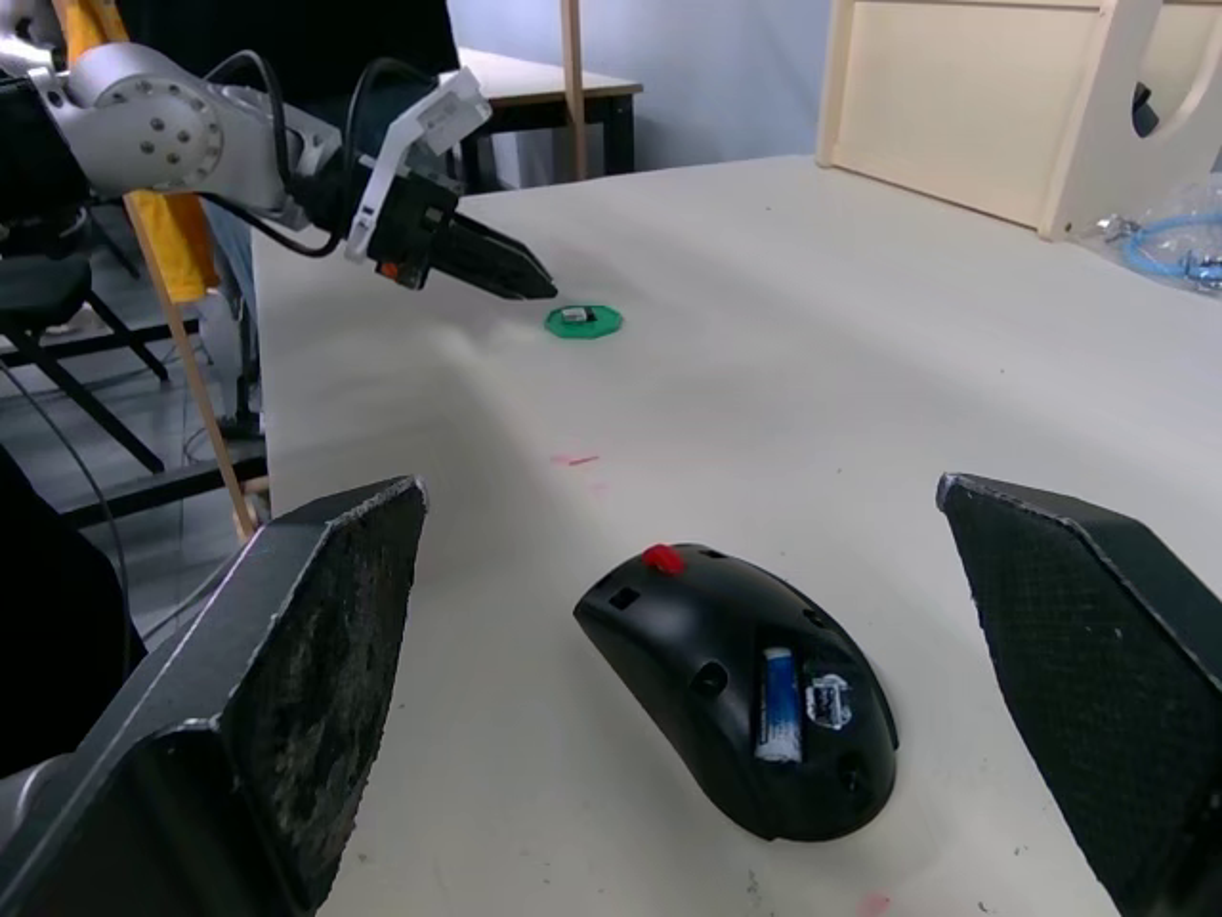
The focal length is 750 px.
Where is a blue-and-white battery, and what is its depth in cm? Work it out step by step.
Location: (778, 700)
Endpoints: (779, 648), (779, 761)
Apparent size = 761 − 648 = 113 px
Physical size ≈ 3.0 cm
Depth = focal length × physical size / apparent size = 750 × 3.0 / 113 = 19.9 cm
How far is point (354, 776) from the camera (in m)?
0.076
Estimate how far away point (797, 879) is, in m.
0.182
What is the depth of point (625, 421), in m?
0.371
